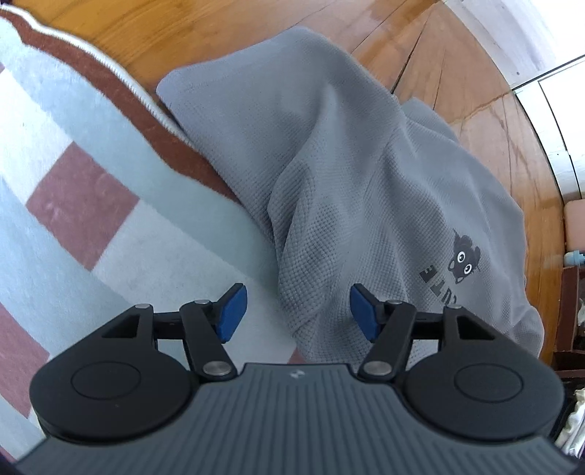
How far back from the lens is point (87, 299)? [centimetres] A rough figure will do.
Point (87, 299) sits about 12 cm away.
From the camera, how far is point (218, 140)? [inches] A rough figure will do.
Its depth is about 6 in.
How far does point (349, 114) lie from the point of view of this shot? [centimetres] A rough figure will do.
That's 19 cm.
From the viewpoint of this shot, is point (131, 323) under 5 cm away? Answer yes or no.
No
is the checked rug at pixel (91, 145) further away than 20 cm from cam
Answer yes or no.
No
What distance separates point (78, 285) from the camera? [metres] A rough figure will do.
Its depth is about 0.12 m.
